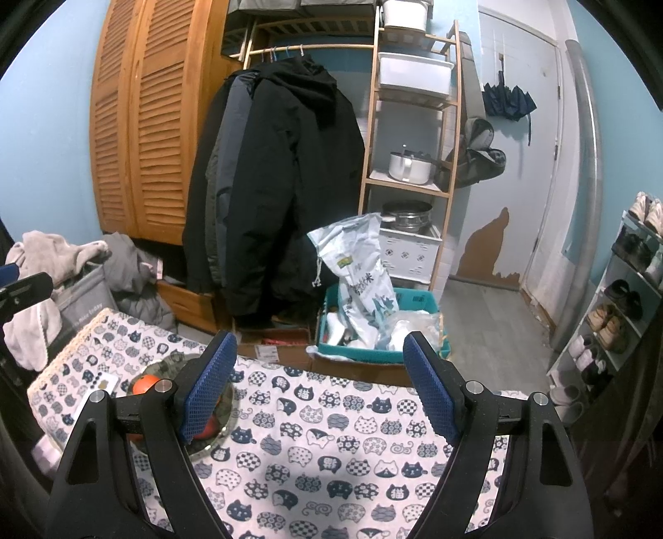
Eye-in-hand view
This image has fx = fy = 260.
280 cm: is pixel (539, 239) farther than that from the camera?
no
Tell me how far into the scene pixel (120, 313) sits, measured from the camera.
Pixel (120, 313) has a depth from the camera of 56.9 cm.
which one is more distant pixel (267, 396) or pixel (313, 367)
As for pixel (267, 396) and pixel (313, 367), the farther away is pixel (313, 367).
